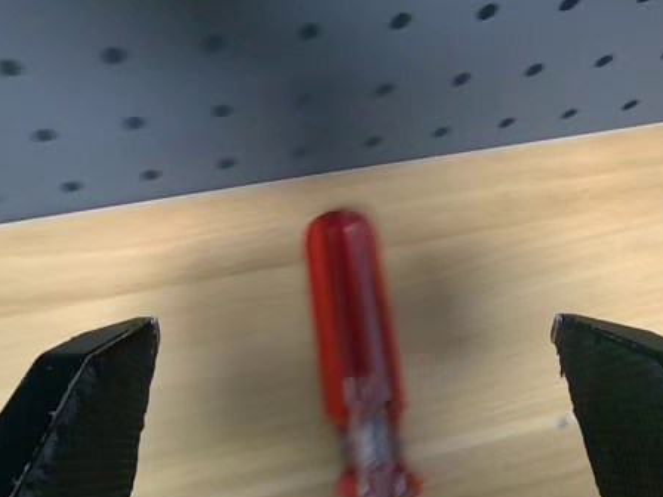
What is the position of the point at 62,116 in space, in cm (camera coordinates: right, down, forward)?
(-7.4, -3.6, 15.7)

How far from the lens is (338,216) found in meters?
0.180

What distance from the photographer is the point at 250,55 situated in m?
0.150

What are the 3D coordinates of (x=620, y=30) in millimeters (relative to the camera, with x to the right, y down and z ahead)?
(84, -64, 176)

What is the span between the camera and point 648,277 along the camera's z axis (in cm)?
20.1

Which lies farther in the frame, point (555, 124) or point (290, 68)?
point (555, 124)

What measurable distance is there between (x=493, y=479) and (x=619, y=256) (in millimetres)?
92

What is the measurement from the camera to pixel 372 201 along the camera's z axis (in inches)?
8.20

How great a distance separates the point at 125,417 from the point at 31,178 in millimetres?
121

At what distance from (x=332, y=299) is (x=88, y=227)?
90 millimetres

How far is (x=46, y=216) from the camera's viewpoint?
0.195m

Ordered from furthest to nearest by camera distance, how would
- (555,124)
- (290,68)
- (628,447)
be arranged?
(555,124), (290,68), (628,447)

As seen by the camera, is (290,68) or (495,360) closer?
(290,68)

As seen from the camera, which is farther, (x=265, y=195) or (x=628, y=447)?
(x=265, y=195)

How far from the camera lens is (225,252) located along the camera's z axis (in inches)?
7.63

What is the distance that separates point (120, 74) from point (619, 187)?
6.92 inches

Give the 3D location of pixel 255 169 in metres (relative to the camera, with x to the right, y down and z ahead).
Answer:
(-0.026, -0.027, 0.198)

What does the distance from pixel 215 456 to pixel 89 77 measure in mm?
108

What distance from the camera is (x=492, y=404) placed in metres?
0.175

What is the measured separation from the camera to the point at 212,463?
160 millimetres

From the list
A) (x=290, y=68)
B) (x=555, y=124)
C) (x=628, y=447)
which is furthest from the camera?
(x=555, y=124)

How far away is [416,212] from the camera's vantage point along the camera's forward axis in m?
0.207

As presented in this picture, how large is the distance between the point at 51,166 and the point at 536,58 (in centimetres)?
15.0
